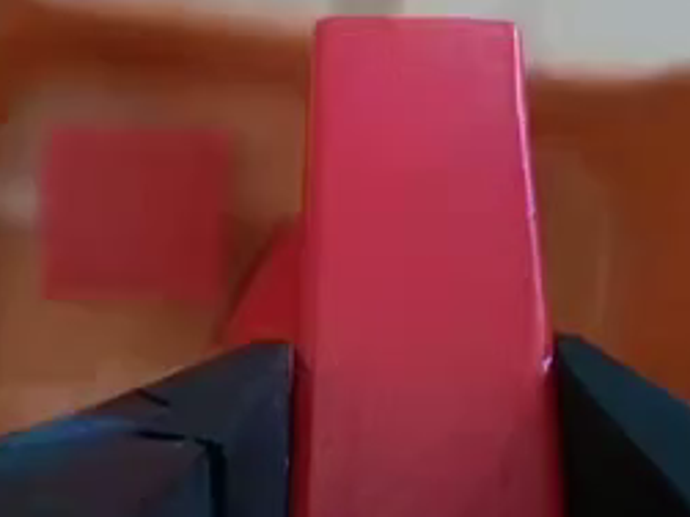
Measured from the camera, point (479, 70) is 11 cm away.
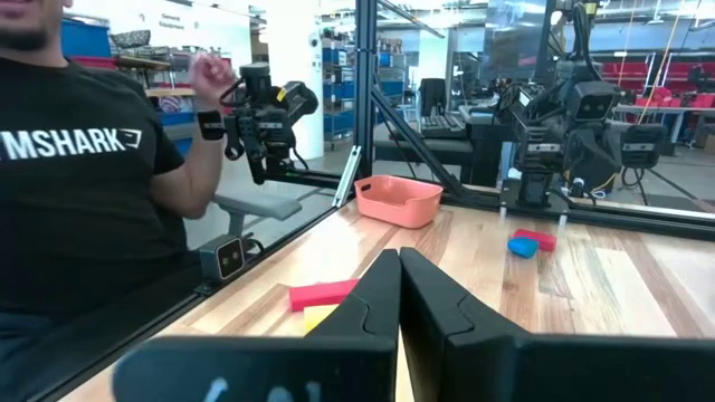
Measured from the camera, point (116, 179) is 51 cm away.
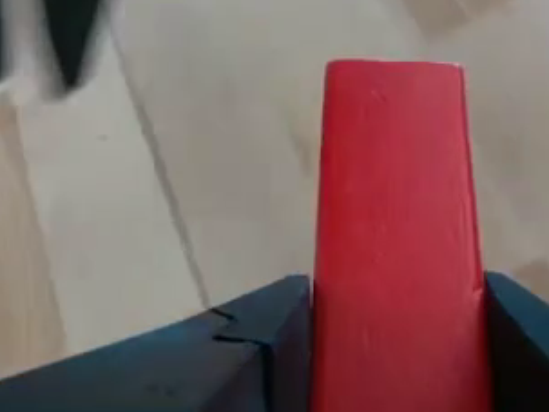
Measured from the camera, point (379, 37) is 18 cm away.
